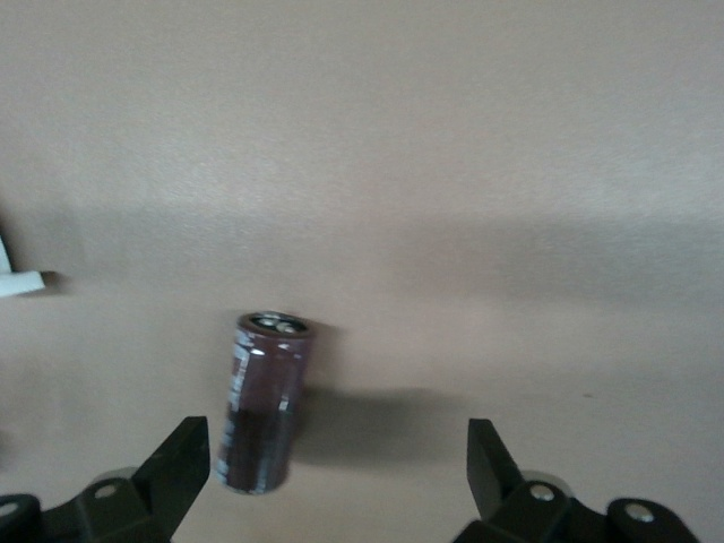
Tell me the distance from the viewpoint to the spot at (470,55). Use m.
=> 0.159 metres
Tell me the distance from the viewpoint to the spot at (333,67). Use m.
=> 0.164 metres
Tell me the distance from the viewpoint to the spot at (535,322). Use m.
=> 0.168 metres
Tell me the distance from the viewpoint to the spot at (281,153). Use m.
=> 0.170 metres
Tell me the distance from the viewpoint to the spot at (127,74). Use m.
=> 0.173 metres
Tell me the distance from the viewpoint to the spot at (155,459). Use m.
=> 0.120 metres
